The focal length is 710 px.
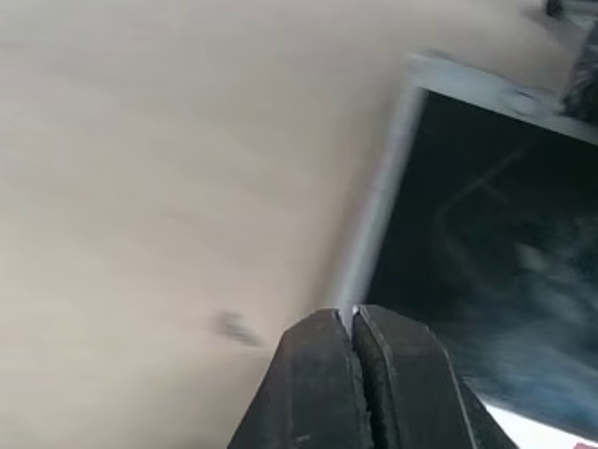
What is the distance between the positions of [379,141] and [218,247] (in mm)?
55

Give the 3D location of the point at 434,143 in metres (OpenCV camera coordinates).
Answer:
(0.032, -0.019, 0.169)

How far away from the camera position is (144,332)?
0.121 metres

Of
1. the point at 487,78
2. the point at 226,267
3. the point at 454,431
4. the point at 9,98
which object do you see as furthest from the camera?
the point at 487,78

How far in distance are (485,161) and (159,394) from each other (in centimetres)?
9.5

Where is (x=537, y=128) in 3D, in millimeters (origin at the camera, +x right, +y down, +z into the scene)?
(59, -23, 182)

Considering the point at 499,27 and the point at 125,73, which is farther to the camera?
the point at 499,27

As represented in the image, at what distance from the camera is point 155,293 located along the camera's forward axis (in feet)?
0.419

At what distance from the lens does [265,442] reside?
65 mm

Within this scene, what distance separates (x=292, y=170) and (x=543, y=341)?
64 millimetres

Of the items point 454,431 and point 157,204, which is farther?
point 157,204

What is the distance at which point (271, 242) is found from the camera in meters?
0.143

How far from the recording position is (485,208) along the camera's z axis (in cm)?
15.6

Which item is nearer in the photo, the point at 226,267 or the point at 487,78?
the point at 226,267

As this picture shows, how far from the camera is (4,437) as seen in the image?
0.102 meters

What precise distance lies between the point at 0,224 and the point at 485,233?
0.096m

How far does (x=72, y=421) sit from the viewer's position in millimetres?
106

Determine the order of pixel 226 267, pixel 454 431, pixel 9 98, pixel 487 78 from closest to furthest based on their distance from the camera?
pixel 454 431
pixel 226 267
pixel 9 98
pixel 487 78

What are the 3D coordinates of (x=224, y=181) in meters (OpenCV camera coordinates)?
(-0.016, -0.009, 0.154)

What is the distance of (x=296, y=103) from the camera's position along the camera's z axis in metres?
0.178

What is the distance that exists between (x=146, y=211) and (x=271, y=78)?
0.193 ft

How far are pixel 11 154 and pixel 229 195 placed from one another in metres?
0.045

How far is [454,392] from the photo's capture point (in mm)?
70
